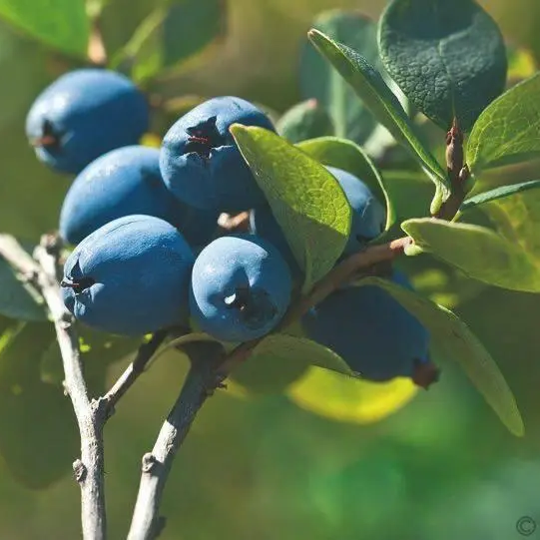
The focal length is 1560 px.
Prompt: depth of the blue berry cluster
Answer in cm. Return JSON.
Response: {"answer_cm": 14.7}

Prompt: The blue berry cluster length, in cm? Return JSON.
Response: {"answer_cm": 4.2}

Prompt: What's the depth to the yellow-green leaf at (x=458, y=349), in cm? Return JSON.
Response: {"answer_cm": 14.1}

